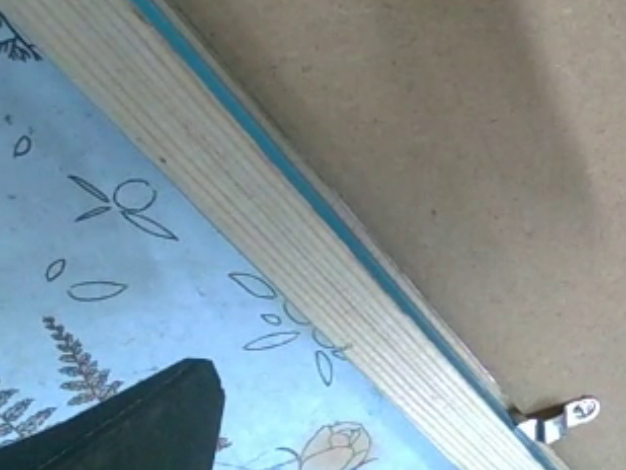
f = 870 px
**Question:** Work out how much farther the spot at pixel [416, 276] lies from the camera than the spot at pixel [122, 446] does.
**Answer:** It's 66 mm farther away.

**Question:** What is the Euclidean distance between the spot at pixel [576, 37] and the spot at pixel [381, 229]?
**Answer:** Best guess: 53 mm.

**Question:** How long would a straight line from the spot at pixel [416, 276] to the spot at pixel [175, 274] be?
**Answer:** roughly 47 mm

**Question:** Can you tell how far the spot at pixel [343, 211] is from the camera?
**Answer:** 165 mm from the camera.

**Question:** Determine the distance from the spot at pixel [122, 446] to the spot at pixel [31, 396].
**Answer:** About 73 mm apart.

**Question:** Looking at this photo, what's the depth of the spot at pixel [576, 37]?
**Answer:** The spot at pixel [576, 37] sits about 160 mm away.

